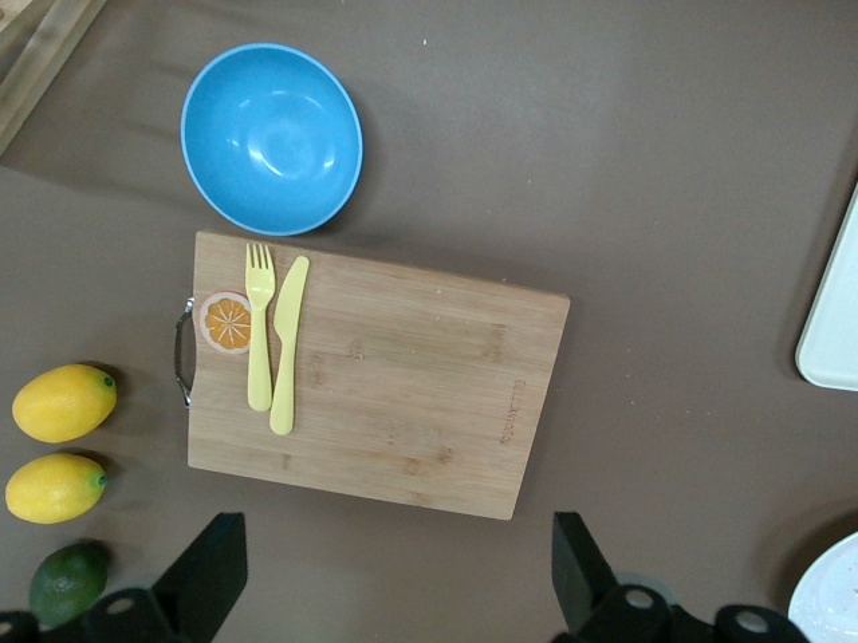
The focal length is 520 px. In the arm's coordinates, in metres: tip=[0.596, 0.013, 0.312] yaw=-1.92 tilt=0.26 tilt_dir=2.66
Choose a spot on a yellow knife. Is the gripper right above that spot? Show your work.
Yellow knife: at (287, 311)
Spot straight below the gripper: (432, 281)
Gap right in the image ≈ -0.128 m
Gap up in the image ≈ -0.024 m
Image right, in the arm's axes = (cos(yaw), sin(yaw)) = (cos(-1.92), sin(-1.92)) = (-0.342, -0.940)
Image up, in the arm's axes = (-sin(yaw), cos(yaw)) = (0.940, -0.342)
Move = gap right · image right + gap up · image up = -0.128 · (-0.342, -0.940) + (-0.024) · (0.940, -0.342) = (0.021, 0.129) m
Target = tip + move = (0.596, 0.013) + (0.021, 0.129) = (0.617, 0.142) m
Length of the move = √(0.021² + 0.129²) = 0.131 m
Lined up (within 0.02 m)? 0.131 ≥ 0.02, so no
